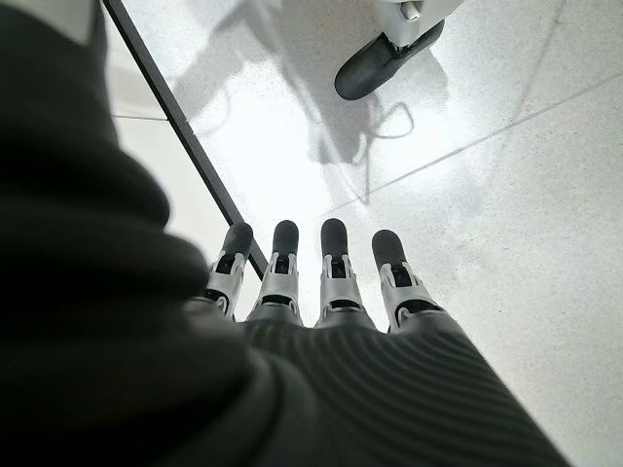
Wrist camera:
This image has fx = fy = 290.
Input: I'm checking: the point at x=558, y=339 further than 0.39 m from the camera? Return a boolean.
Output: true
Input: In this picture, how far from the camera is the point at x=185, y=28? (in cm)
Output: Approximately 57.6 cm.
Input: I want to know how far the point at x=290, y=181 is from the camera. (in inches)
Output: Close to 23.2 in.
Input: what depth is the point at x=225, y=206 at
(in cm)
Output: 59.1 cm.
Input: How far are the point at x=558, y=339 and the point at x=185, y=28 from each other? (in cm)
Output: Best guess: 90.8 cm.
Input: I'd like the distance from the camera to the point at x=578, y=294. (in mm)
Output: Maybe 479 mm.
